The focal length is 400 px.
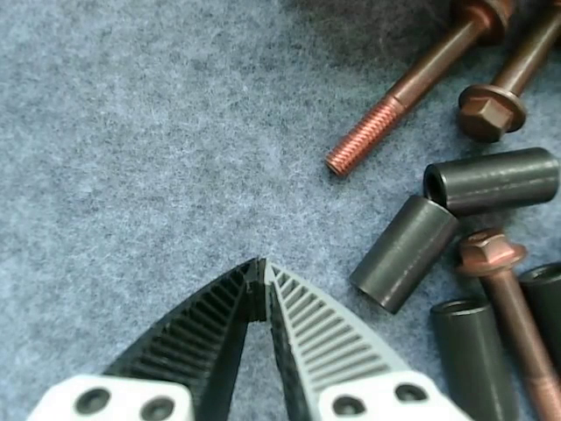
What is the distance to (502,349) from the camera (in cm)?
11.1

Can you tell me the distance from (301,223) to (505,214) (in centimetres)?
6.2

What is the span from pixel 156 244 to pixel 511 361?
113 millimetres

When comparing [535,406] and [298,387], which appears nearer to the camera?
[298,387]

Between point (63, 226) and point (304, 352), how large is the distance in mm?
87

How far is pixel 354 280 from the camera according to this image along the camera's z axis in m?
0.115

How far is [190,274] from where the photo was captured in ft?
0.406

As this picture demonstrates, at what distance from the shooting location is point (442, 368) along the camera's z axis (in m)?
0.122

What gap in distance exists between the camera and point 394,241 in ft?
0.369

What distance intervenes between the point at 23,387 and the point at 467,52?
0.174 metres

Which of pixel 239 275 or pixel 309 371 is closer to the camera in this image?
pixel 309 371

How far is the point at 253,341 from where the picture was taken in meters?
0.122

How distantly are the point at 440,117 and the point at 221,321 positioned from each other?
0.089m

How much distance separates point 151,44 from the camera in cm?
12.7

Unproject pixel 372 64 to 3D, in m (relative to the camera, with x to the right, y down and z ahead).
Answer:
(0.031, -0.044, 0.124)

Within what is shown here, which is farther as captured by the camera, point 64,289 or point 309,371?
point 64,289

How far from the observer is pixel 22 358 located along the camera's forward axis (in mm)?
125

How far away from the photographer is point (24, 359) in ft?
0.409

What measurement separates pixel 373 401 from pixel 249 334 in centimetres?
5.7

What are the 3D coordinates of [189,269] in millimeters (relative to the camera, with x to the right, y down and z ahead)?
(-26, 20, 124)

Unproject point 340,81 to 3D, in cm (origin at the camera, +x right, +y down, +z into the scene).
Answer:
(2.1, -3.9, 12.4)
